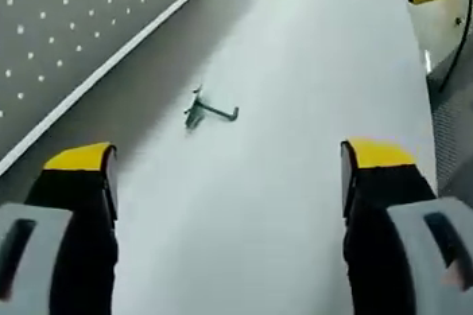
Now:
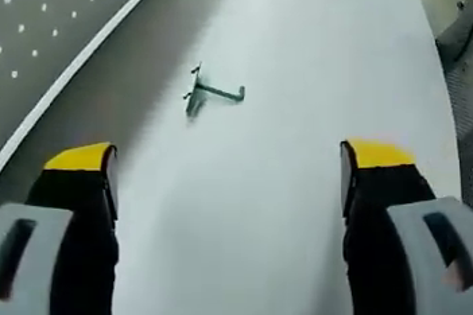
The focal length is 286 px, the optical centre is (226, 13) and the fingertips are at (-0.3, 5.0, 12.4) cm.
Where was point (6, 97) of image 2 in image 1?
[11, 115]
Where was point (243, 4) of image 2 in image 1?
[250, 35]
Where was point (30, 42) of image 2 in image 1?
[37, 68]
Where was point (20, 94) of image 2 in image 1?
[24, 114]
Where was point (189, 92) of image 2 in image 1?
[189, 108]
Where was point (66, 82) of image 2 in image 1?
[67, 109]
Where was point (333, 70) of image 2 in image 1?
[325, 96]
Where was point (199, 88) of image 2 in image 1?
[198, 106]
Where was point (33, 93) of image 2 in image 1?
[35, 114]
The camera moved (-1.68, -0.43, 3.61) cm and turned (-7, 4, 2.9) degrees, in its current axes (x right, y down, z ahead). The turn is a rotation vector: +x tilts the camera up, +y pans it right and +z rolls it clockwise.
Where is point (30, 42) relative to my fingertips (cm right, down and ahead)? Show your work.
Same point in image 1: (37, 68)
Lens distortion: too large to triangulate
Estimated depth ≈ 17.7 cm
Right of the camera ≈ -14.7 cm
Down from the camera ≈ 2.2 cm
Offset = (right, down, depth) − fingertips = (-14.7, 2.2, 17.7) − (-0.3, 5.0, 12.4) = (-14.4, -2.8, 5.3) cm
Is that point where the fingertips would close? no
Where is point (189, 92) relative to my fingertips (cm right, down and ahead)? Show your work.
Same point in image 1: (189, 108)
Lens distortion: too large to triangulate
Estimated depth ≈ 20.8 cm
Right of the camera ≈ -2.8 cm
Down from the camera ≈ 6.0 cm
Offset = (right, down, depth) − fingertips = (-2.8, 6.0, 20.8) − (-0.3, 5.0, 12.4) = (-2.5, 1.0, 8.4) cm
Is that point where the fingertips would close? no
